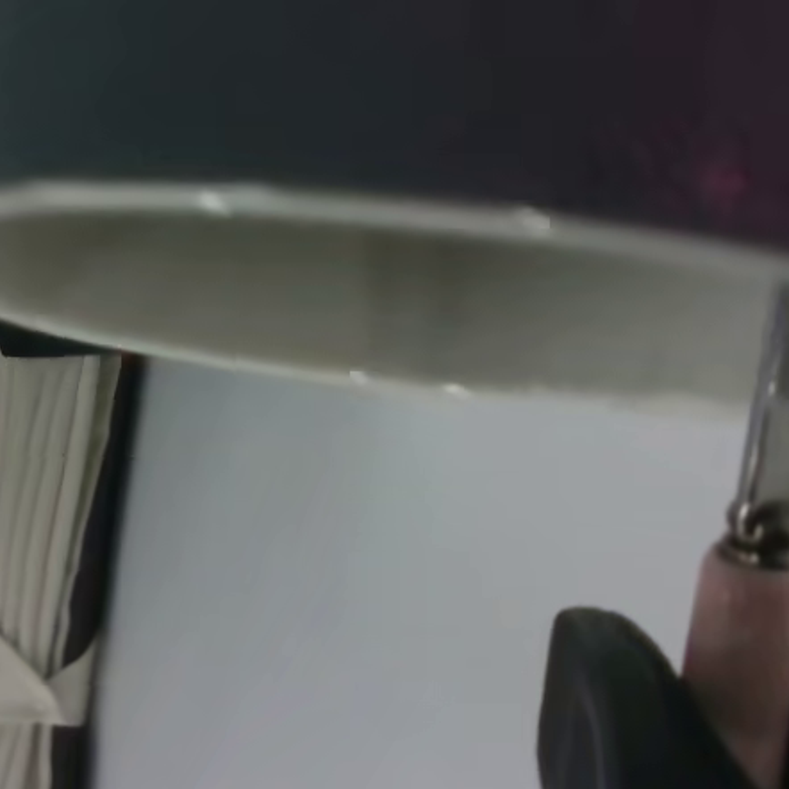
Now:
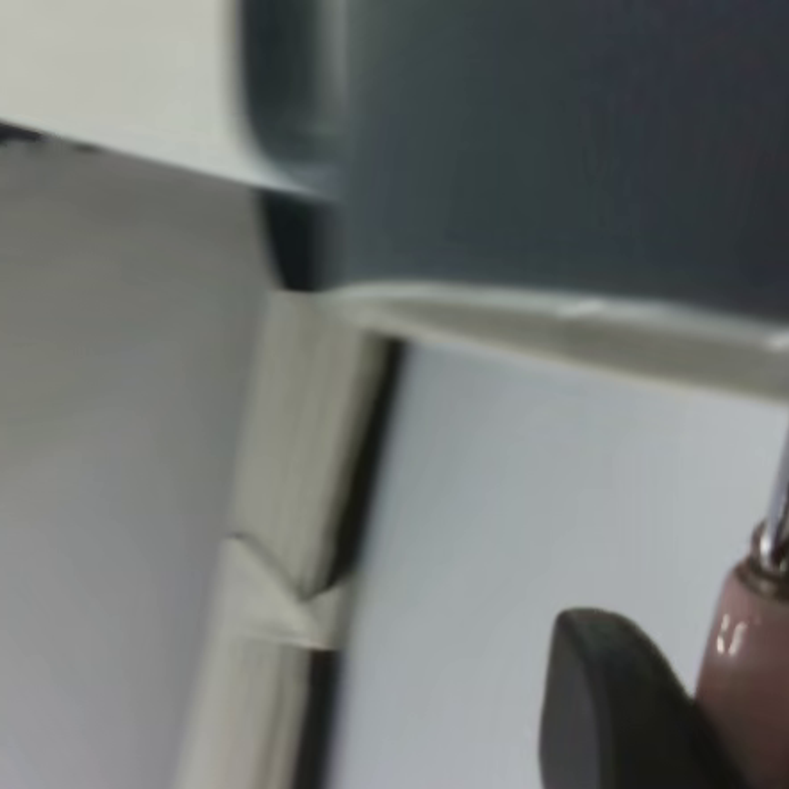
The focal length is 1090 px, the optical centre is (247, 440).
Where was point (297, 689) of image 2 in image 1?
[46, 772]
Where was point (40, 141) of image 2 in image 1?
out of view
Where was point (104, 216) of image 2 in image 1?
out of view
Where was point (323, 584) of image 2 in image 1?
[69, 658]
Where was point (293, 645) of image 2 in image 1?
[38, 724]
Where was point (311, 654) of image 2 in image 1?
[57, 735]
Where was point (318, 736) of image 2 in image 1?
out of view
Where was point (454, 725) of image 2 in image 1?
[204, 786]
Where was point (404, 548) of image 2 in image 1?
[146, 611]
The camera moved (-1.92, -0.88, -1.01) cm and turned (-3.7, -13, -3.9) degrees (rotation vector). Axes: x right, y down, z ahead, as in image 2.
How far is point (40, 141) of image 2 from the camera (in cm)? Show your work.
Match in image 1: out of view, so can't triangulate
Estimated depth ≈ 132.2 cm
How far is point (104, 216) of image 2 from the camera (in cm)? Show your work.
Match in image 1: out of view, so can't triangulate
Estimated depth ≈ 132.1 cm
